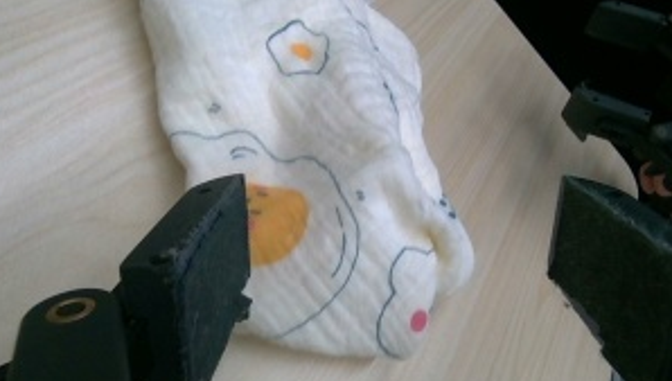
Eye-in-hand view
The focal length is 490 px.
the surface at (145, 303) camera depth: 7.0 cm
farther of the surface at (323, 377) and the surface at (463, 330): the surface at (463, 330)
sensor-to-surface at (339, 242) distance: 16.5 cm
the surface at (145, 303) ↔ the surface at (339, 242) distance: 9.9 cm
the surface at (463, 359)–the surface at (427, 163) distance: 9.4 cm
depth separation the surface at (228, 240) to the surface at (427, 163): 12.8 cm
range to the surface at (463, 359): 22.8 cm
